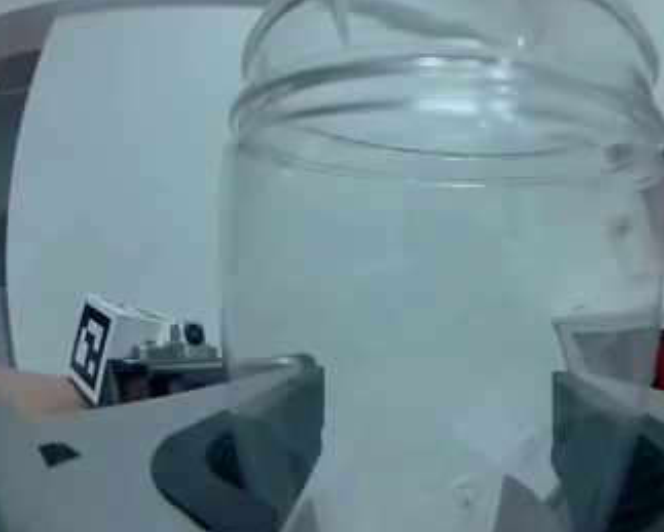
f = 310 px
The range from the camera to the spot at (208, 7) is 83 cm.
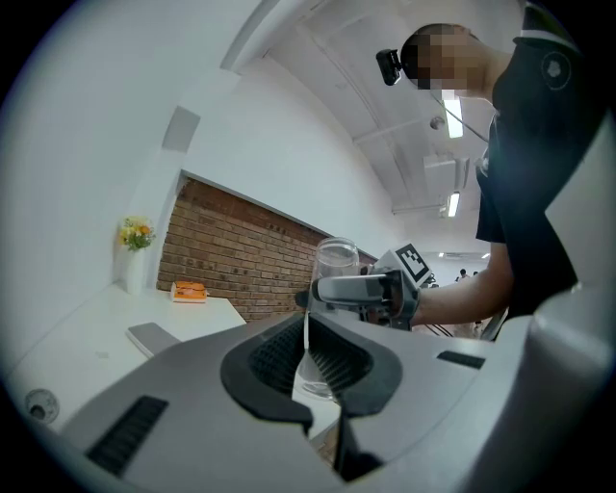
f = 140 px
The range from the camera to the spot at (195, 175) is 67 cm.
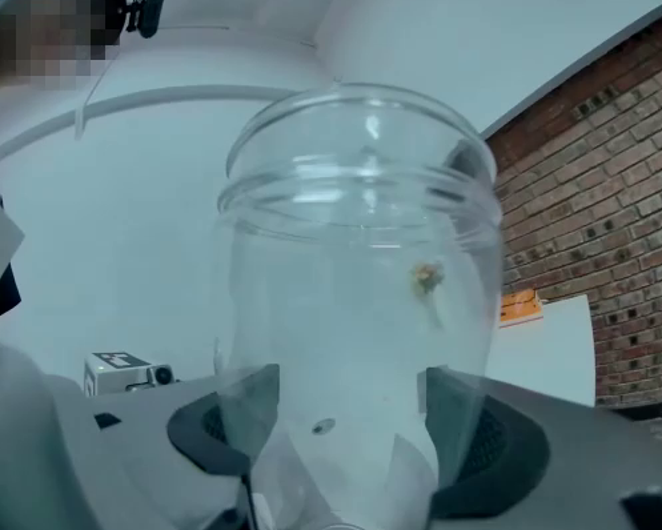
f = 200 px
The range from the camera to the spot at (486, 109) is 48 cm.
